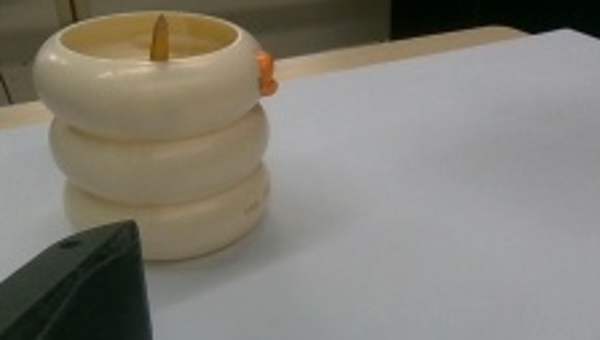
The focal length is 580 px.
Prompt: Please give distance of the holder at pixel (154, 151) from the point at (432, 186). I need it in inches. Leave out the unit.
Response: 6.9

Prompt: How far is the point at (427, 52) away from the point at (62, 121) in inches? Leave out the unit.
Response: 18.6

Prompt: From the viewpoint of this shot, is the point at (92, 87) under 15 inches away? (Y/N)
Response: Y

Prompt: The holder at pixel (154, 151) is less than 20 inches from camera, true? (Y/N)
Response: Y

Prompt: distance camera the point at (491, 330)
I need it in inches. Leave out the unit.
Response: 9.7

